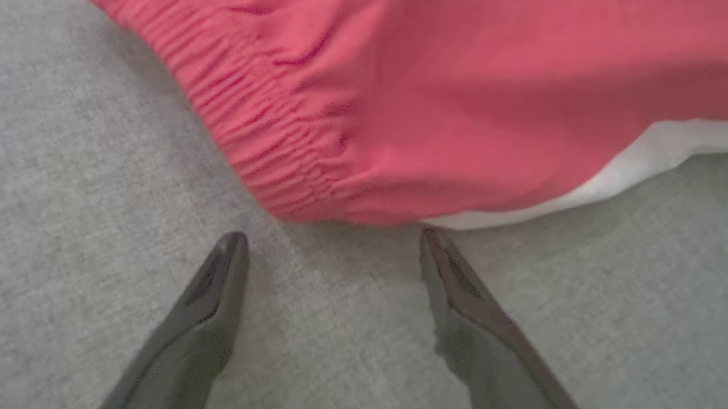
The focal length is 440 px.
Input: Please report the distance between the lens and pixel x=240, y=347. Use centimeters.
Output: The camera is separated from pixel x=240, y=347 by 9.5 centimeters.
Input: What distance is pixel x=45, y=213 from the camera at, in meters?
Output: Pixel x=45, y=213 is at a depth of 0.098 meters.
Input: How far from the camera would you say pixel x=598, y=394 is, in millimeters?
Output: Pixel x=598, y=394 appears at a camera distance of 116 millimeters.
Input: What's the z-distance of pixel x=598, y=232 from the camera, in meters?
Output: Along the camera's viewing axis, pixel x=598, y=232 is 0.142 meters out.
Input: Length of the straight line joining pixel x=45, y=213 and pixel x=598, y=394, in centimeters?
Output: Pixel x=45, y=213 and pixel x=598, y=394 sit about 14.6 centimeters from each other.
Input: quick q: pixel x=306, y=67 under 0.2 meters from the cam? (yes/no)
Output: Yes
